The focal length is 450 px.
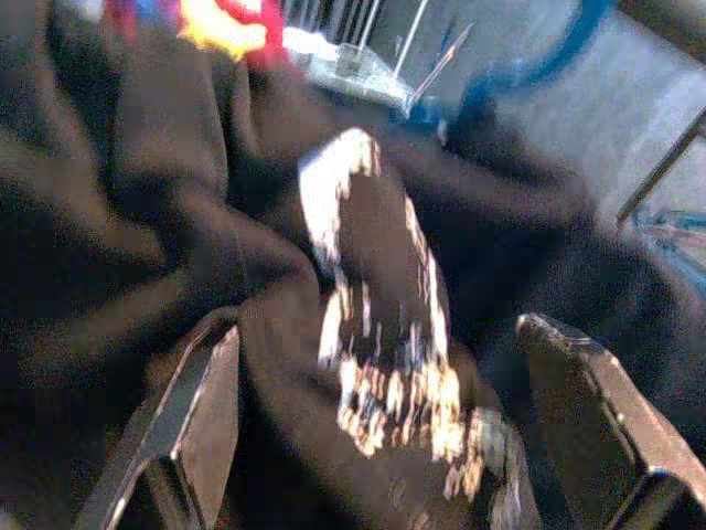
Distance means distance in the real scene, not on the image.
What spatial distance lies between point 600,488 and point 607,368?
0.067 feet

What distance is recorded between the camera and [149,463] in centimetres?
6.7

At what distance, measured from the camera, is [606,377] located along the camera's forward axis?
0.078 metres

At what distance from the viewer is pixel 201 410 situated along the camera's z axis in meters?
0.075

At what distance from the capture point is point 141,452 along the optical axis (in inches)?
2.68

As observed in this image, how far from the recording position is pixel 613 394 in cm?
7.5

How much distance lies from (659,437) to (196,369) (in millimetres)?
76

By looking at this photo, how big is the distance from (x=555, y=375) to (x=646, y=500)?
0.028 metres

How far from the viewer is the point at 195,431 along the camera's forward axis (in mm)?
76

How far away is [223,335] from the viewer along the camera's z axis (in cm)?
9.6

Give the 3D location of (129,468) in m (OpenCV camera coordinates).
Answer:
(-0.034, 0.031, 0.066)

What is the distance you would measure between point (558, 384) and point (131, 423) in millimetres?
80

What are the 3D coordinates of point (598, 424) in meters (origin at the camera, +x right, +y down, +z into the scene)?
(0.042, 0.028, 0.076)

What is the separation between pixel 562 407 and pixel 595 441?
0.042 ft

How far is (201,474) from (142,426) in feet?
0.050

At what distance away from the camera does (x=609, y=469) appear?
0.072 m

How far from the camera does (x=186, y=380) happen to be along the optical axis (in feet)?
0.251

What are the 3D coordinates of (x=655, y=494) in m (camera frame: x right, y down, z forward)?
(0.045, 0.035, 0.066)
